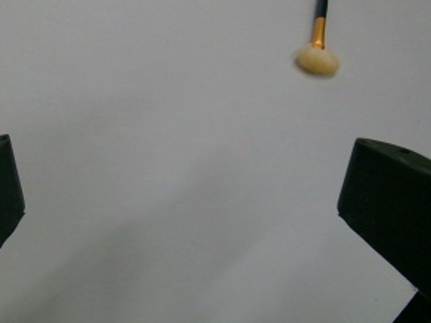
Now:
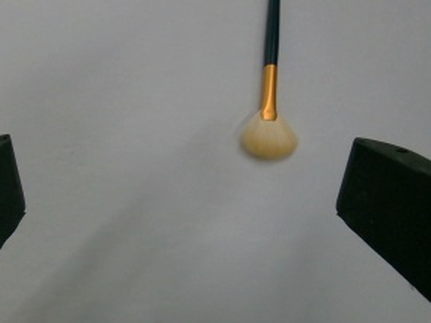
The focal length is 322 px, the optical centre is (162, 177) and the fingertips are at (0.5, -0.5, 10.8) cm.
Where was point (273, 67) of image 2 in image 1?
[323, 19]
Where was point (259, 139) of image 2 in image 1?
[310, 59]
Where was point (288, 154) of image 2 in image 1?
[333, 73]
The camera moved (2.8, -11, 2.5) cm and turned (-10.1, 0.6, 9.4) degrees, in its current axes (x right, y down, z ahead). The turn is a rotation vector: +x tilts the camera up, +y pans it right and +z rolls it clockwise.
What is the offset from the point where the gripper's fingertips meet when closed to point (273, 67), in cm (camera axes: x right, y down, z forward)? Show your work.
Match in image 1: (323, 19)
Lens distortion: small
With the camera's turn undone = (323, 19) rotated by (10.1, -0.6, -9.4) degrees = (302, -86)
Parallax in y = -86 - 67 = -153 px
Pixels from centre = -86 - 177 = -263 px
Depth = (focal length · move down - pixels from centre · move ahead) / parallax = (322 · (-11) - (-263) · 2.5) / (-153) = (-3542 - (-657.5)) / (-153) = -2884.5 / (-153) = 18.9 cm
Right of the camera = (x - centre x) · depth / focal length = (273 - 162) · 18.9 / 322 = 6.5 cm
Down from the camera = (y - centre y) · depth / focal length = (67 - 177) · 18.9 / 322 = -6.5 cm
Offset = (right, down, depth) - fingertips = (6.5, -6.5, 18.9) - (0.5, -0.5, 10.8) = (6.0, -6.0, 8.1) cm
Between the fingers? no
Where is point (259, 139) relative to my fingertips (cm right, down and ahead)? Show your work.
Match in image 1: (310, 59)
Lens distortion: small
With the camera's turn undone = (310, 59) rotated by (10.1, -0.6, -9.4) degrees = (292, -35)
Parallax in y = -35 - 139 = -174 px
Pixels from centre = -35 - 177 = -212 px
Depth = (focal length · move down - pixels from centre · move ahead) / parallax = (322 · (-11) - (-212) · 2.5) / (-174) = (-3542 - (-530)) / (-174) = -3012 / (-174) = 17.3 cm
Right of the camera = (x - centre x) · depth / focal length = (259 - 162) · 17.3 / 322 = 5.2 cm
Down from the camera = (y - centre y) · depth / focal length = (139 - 177) · 17.3 / 322 = -2.0 cm
Offset = (right, down, depth) - fingertips = (5.2, -2.0, 17.3) - (0.5, -0.5, 10.8) = (4.7, -1.5, 6.5) cm
Between the fingers? no
